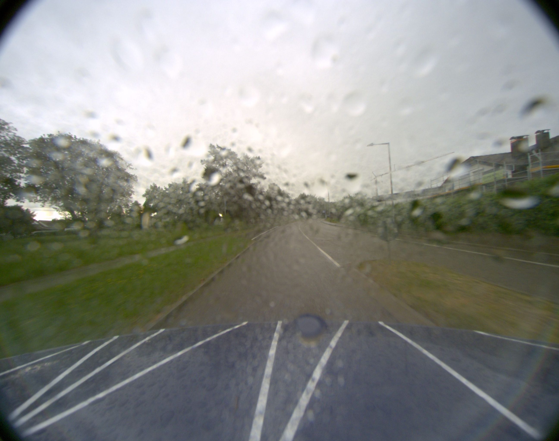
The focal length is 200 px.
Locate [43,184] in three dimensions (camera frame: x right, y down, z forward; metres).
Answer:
(-21.85, -3.55, 18.11)

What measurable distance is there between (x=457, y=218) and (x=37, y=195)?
38335 millimetres

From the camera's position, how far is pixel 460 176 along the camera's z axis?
22.2 metres

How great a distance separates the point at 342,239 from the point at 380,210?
971 cm

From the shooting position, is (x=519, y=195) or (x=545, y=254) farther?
(x=519, y=195)

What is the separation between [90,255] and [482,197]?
1925 cm

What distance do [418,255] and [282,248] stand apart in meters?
6.41

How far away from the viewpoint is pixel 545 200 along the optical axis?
791 cm

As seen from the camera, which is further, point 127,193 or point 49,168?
point 127,193

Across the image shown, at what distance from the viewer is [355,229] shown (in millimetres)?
23600

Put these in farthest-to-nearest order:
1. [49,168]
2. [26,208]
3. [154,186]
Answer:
1. [154,186]
2. [26,208]
3. [49,168]

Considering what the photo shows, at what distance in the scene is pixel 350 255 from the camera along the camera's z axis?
8.74 m

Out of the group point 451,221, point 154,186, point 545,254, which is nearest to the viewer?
point 545,254

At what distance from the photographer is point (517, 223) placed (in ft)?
29.9

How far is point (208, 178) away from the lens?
29.6 meters

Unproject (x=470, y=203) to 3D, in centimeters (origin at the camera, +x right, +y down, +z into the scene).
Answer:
(1084, -110, 1118)

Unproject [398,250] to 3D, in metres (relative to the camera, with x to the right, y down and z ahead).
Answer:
(5.64, 1.35, 9.40)

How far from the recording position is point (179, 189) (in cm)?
3536

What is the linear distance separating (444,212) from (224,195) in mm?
24323

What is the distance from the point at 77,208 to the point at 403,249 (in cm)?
2966

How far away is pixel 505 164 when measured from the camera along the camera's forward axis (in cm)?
1472

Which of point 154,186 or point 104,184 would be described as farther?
point 154,186

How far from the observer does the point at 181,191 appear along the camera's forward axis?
36.8 meters
